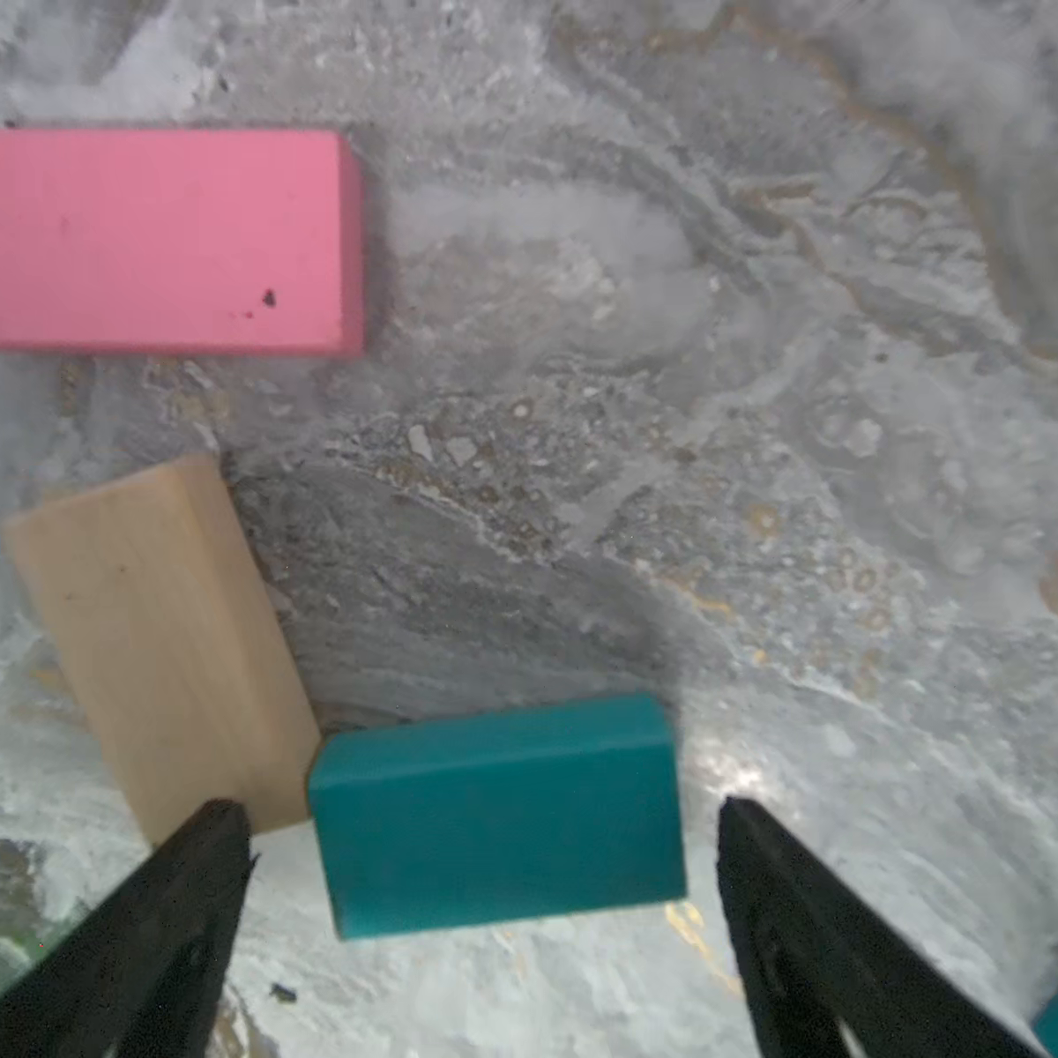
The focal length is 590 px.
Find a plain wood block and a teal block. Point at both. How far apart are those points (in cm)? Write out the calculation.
Plain wood block: pixel (133, 556), depth ≈ 9.2 cm
Teal block: pixel (491, 817), depth ≈ 9.8 cm
Offset in the image plane ≈ 6.9 cm
Depth offset = 9.8 - 9.2 = 0.6 cm
Total distance = √(offset in the image plane² + depth offset²) = √(6.9² + 0.6²) = 6.9 cm
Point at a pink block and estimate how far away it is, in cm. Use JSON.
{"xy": [109, 240], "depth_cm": 8.7}
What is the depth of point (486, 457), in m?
0.10
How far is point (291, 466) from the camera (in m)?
0.10
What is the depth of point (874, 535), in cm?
10.3
